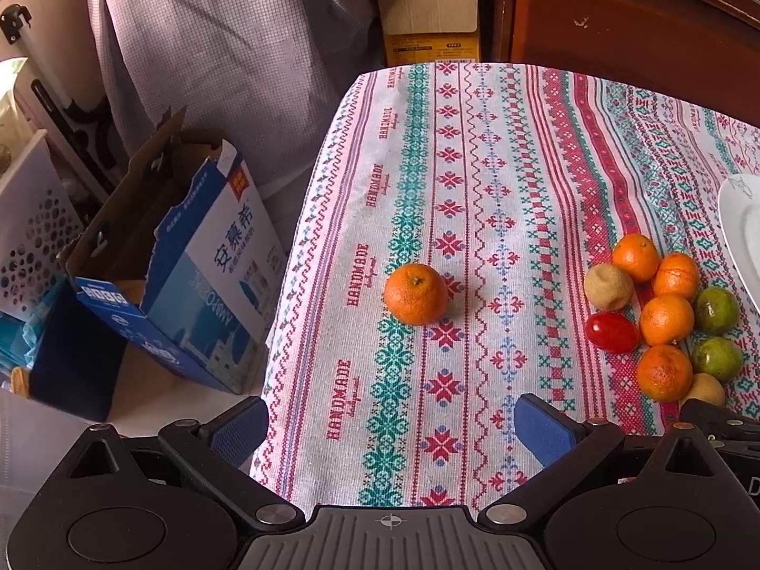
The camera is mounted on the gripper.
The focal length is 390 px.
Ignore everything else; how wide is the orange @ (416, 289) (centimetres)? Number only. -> 3.1
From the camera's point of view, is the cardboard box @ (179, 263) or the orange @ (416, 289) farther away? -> cardboard box
